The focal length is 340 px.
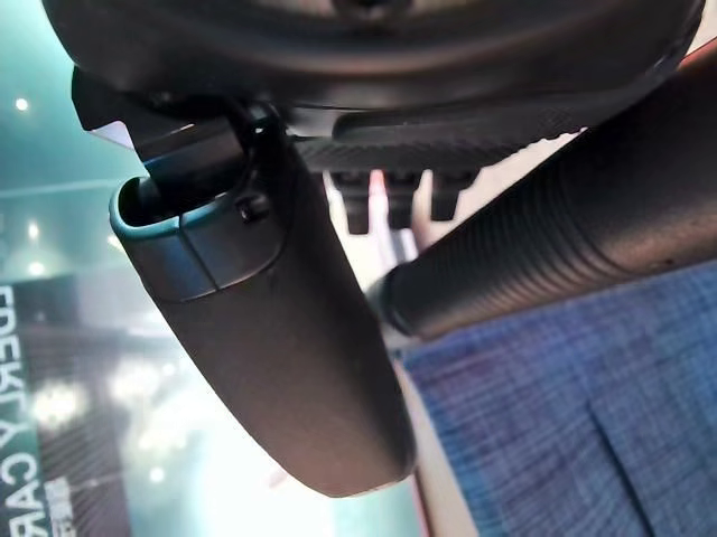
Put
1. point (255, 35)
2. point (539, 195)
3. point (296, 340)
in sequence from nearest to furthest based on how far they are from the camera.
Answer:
point (255, 35), point (296, 340), point (539, 195)

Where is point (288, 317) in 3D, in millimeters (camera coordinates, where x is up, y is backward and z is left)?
(-7, -66, 13)

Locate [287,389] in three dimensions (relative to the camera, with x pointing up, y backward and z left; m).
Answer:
(-0.024, -0.073, 0.015)

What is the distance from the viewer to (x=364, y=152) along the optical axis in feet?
0.26

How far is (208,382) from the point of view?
68mm

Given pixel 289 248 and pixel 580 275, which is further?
pixel 580 275

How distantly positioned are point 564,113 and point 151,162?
2.76 inches

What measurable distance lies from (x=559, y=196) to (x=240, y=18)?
90mm

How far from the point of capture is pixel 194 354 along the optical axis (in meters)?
0.07

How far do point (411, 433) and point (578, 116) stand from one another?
0.08m

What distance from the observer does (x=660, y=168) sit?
78mm

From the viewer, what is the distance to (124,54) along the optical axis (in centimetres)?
4.7

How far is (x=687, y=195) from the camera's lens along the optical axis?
76 mm

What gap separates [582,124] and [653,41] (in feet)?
0.05

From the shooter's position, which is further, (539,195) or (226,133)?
(539,195)

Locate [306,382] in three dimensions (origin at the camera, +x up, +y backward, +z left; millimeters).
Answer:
(-22, -73, 11)

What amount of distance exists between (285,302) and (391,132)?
0.120 ft

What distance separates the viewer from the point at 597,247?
0.09 meters

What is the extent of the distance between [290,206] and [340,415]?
0.160 feet

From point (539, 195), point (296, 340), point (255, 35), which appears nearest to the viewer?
point (255, 35)

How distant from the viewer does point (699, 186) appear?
74 millimetres

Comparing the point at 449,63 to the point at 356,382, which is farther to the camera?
the point at 356,382

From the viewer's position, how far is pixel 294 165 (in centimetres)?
6.1
